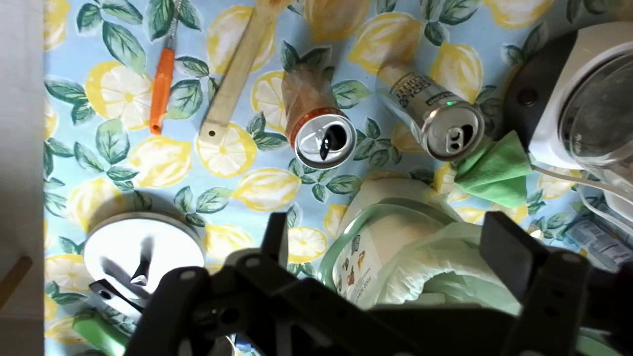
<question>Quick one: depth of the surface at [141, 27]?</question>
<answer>About 0.372 metres from the camera.</answer>
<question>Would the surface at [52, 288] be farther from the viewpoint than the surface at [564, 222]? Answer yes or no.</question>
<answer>No</answer>
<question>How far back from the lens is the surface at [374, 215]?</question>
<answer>The camera is 0.440 metres from the surface at [374, 215].</answer>
